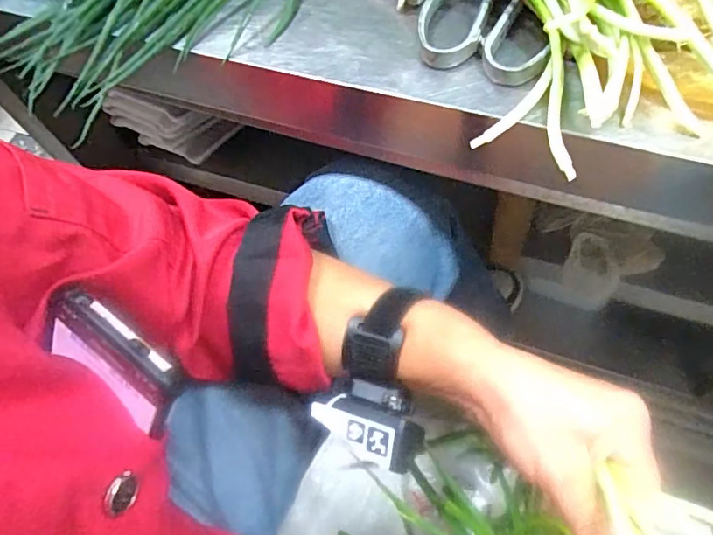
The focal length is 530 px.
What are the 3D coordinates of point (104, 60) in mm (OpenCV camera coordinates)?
(-162, -137, 348)

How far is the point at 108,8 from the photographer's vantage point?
37.6cm

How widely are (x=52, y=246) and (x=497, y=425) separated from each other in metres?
0.232

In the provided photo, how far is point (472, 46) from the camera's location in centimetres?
30.9

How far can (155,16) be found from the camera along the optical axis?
0.363 m

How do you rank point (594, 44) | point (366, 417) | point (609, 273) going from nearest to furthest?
point (594, 44)
point (366, 417)
point (609, 273)

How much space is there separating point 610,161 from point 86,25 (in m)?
0.362

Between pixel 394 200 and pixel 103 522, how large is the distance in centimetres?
25.1

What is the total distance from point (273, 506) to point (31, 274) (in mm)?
270

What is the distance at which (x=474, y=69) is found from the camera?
30.8 centimetres

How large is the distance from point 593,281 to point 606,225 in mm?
67

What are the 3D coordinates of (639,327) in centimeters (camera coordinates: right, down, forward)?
(40.9, 8.4, 73.1)

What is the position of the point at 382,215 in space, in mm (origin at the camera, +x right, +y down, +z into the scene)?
(21, -40, 385)

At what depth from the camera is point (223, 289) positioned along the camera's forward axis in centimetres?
34.8

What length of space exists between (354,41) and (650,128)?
19.3 centimetres

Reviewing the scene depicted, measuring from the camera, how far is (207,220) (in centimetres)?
35.1

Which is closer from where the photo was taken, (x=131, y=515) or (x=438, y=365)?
(x=131, y=515)

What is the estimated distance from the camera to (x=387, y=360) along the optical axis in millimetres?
311

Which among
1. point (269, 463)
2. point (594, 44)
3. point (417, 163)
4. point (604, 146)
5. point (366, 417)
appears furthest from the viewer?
point (269, 463)

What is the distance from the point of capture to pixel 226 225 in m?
0.353

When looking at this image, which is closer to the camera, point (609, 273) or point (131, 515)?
point (131, 515)

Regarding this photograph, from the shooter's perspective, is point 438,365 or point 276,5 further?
point 276,5

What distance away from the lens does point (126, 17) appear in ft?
1.200
